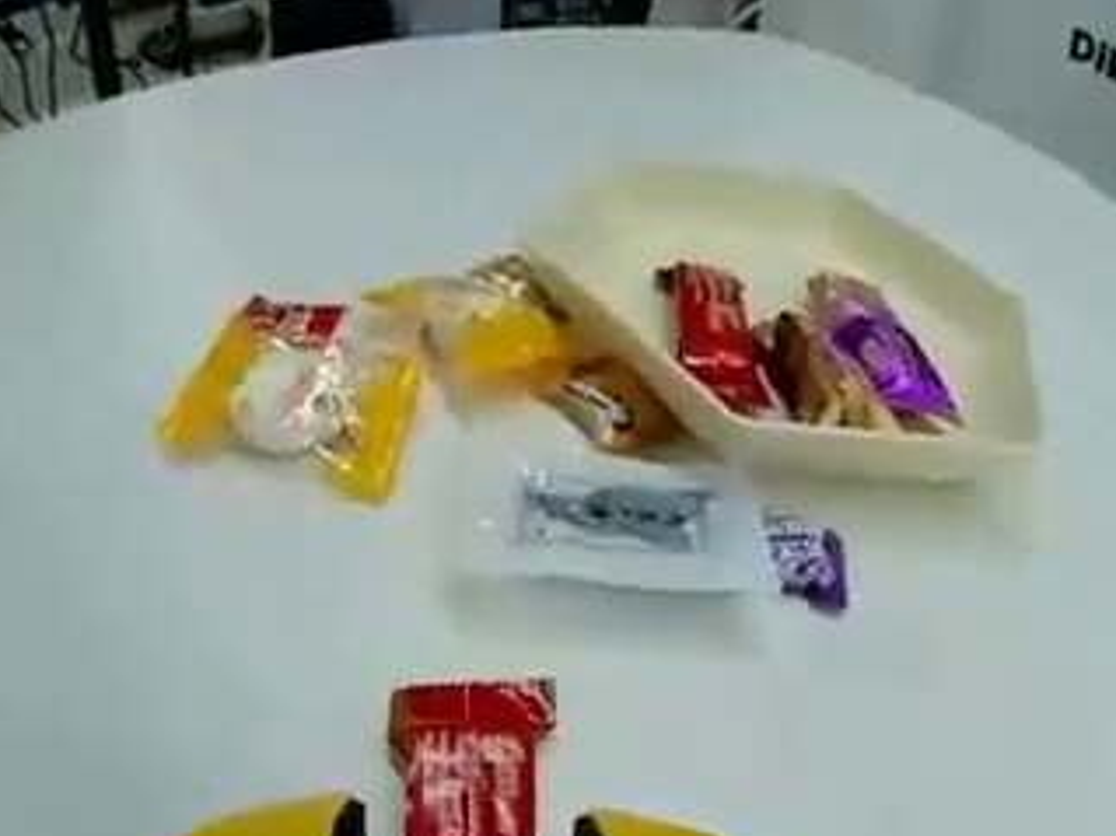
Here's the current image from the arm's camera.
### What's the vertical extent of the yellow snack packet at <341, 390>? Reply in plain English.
It's 2.1 cm tall.

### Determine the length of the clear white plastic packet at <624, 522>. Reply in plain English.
My estimate is 8.3 cm.

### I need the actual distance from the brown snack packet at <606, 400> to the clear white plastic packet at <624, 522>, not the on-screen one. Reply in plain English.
My estimate is 5.3 cm.

